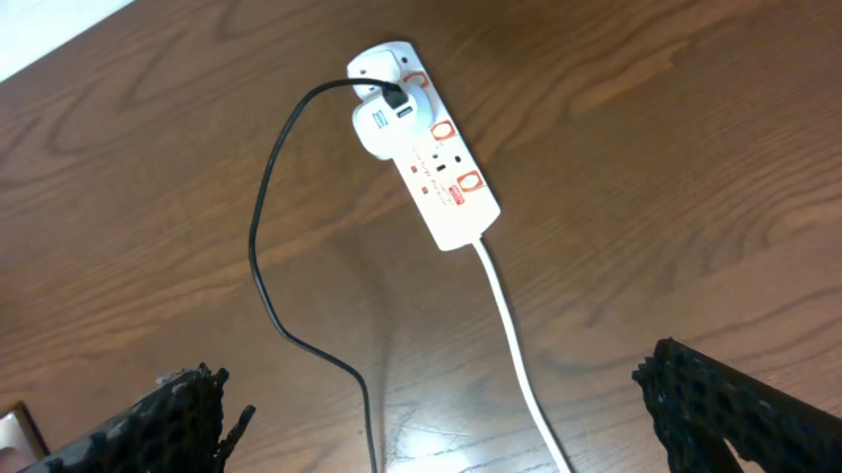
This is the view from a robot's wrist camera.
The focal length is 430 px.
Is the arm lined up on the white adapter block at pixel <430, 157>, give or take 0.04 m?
yes
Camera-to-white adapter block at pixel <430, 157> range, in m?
0.391
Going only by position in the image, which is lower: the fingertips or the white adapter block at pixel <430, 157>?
the fingertips
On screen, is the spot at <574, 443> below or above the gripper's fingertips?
below
